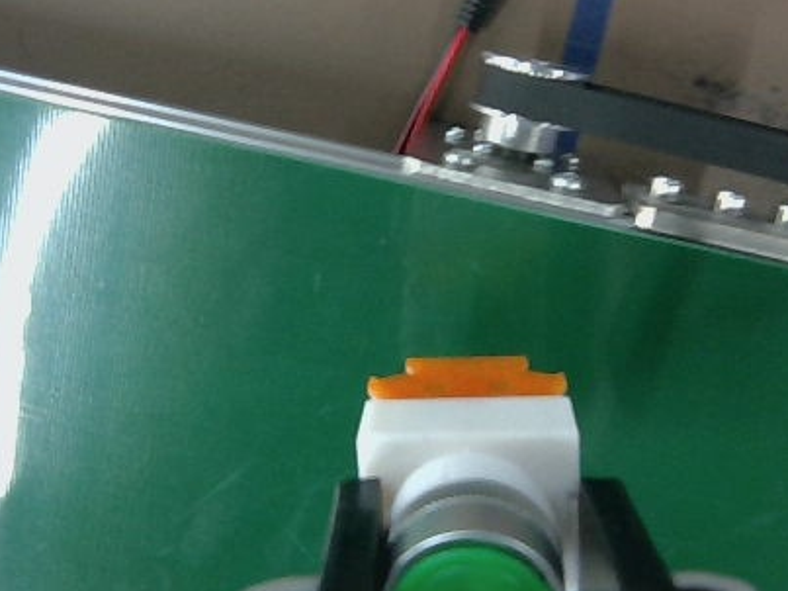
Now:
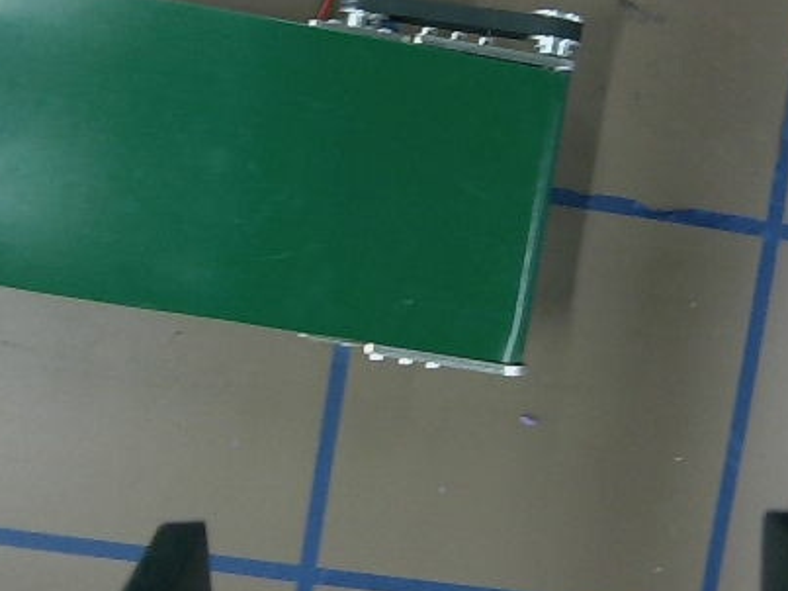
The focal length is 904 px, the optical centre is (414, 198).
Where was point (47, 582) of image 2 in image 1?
out of view
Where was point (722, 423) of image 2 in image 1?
out of view
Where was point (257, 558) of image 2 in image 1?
out of view
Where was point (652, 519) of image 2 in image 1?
out of view
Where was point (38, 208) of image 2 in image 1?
out of view
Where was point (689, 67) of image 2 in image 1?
out of view
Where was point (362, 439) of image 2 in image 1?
out of view
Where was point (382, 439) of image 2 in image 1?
out of view
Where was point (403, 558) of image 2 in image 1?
out of view
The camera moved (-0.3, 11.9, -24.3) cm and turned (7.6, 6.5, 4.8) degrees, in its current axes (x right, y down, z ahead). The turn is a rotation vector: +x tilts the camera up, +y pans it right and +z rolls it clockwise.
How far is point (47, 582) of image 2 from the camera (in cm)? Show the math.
Match in image 1: out of view, so can't triangulate
Depth by eye ≈ 51.3 cm
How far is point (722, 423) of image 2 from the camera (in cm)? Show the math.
Match in image 1: out of view, so can't triangulate
Depth by eye ≈ 52.1 cm
